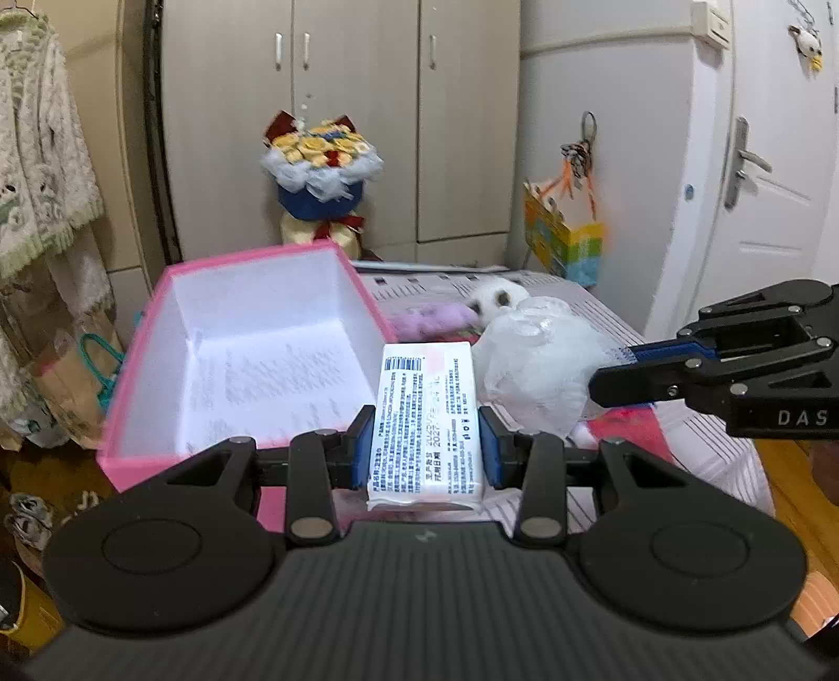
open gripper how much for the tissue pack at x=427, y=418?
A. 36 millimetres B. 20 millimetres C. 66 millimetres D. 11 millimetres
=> A
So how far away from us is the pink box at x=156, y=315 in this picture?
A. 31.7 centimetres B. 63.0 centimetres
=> A
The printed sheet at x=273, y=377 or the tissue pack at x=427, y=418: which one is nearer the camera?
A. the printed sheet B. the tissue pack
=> B
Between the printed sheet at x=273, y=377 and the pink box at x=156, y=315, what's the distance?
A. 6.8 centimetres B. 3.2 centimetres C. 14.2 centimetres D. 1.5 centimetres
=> C
